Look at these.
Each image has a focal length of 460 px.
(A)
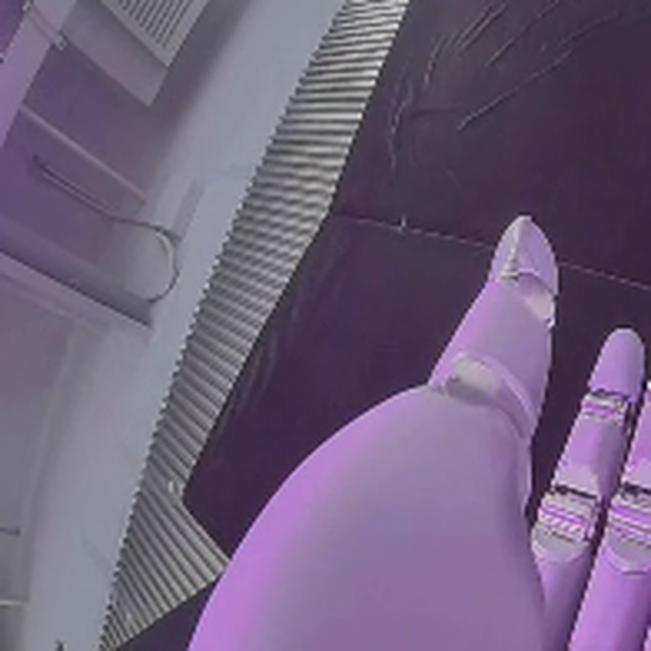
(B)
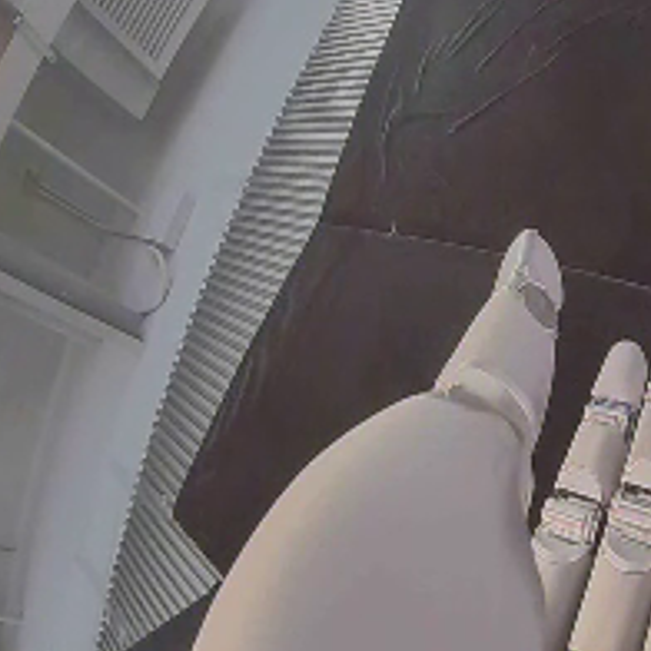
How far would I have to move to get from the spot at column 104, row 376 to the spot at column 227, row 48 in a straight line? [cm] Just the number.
119.3
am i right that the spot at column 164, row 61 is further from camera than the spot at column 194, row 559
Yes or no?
yes
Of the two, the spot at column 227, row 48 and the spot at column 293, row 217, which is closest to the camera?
spot at column 293, row 217
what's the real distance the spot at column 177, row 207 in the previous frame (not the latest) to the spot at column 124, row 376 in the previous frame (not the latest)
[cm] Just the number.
55.7
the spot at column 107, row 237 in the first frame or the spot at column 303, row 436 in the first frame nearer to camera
spot at column 303, row 436 in the first frame
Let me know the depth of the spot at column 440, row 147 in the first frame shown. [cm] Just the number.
101.2
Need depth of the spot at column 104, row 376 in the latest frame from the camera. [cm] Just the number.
180.7
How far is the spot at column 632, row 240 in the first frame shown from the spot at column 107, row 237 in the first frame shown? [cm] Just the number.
212.4
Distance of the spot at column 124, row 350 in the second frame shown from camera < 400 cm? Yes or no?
yes
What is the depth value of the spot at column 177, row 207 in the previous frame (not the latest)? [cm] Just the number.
180.6
